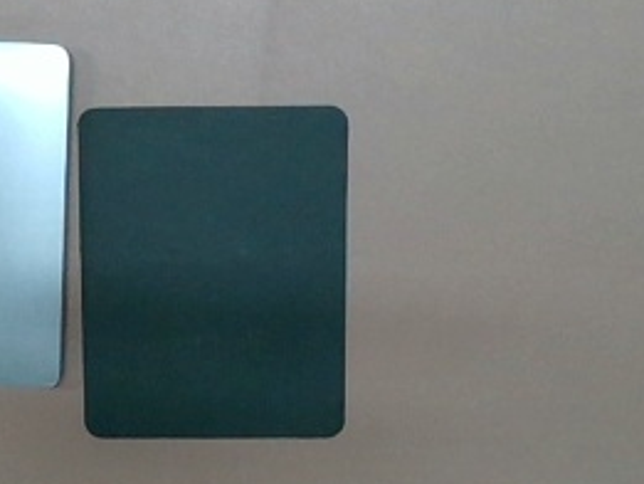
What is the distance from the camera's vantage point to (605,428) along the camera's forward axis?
635mm

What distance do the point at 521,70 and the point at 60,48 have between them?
0.272 m

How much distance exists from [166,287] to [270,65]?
0.148 m

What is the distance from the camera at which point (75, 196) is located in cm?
56.5

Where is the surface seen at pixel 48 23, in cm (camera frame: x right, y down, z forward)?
(-16.1, -12.9, 54.5)

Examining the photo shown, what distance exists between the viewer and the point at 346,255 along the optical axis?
1.950ft

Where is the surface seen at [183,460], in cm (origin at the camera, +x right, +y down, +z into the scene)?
(-8.9, 13.9, 60.7)

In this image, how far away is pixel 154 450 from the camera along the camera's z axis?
1.978 feet

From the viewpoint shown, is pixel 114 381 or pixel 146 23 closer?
pixel 146 23

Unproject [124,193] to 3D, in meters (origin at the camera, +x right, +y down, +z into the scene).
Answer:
(-0.120, -0.029, 0.568)

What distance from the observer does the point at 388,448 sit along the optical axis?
62.1cm

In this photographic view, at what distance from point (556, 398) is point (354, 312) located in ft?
0.458

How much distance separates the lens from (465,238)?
1.972ft

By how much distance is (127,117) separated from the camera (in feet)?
1.836

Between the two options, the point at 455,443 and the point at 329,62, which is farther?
the point at 455,443

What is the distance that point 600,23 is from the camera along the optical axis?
23.02 inches

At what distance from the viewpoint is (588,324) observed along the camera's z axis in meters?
0.620

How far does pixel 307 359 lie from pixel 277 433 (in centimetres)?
5.2

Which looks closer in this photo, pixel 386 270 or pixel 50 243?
pixel 50 243

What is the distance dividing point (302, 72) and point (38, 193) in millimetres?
173

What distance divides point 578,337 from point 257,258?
0.205 meters
